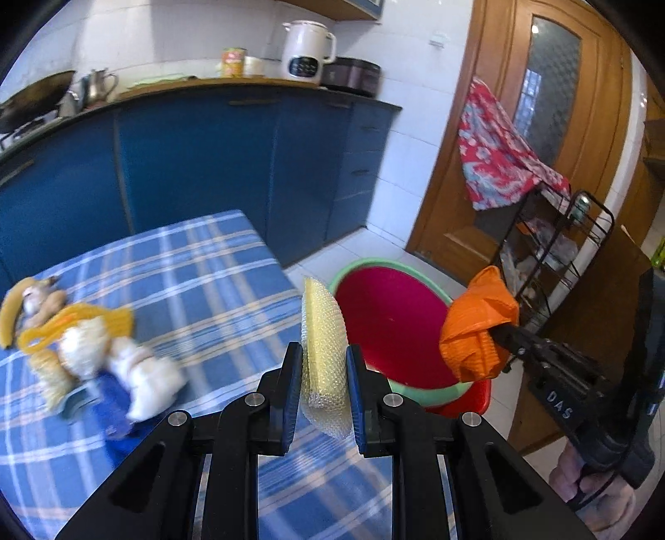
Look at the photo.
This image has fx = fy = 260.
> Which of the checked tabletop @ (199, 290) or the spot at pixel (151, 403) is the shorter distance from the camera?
spot at pixel (151, 403)
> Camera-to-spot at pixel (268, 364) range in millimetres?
237
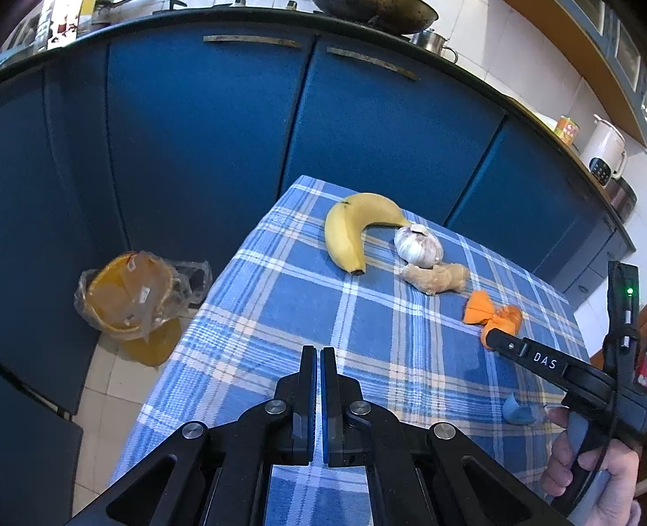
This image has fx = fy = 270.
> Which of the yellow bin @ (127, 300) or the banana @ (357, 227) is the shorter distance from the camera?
banana
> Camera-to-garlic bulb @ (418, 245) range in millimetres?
263
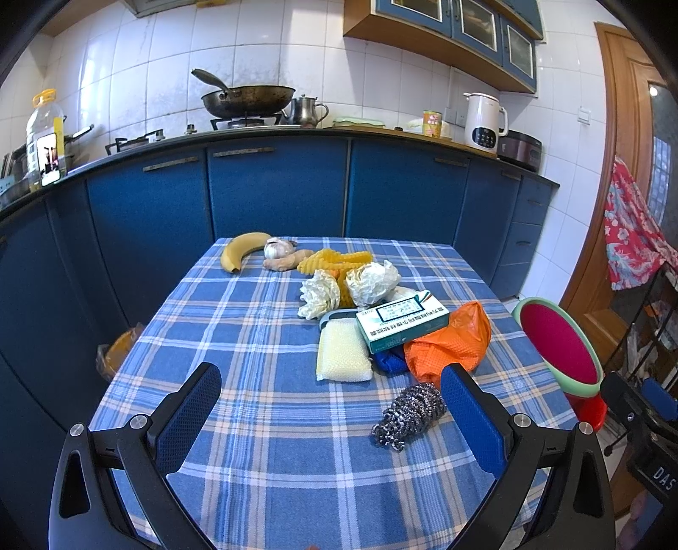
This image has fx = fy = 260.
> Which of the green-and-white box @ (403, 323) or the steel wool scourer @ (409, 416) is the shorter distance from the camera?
steel wool scourer
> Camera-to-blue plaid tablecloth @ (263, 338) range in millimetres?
304
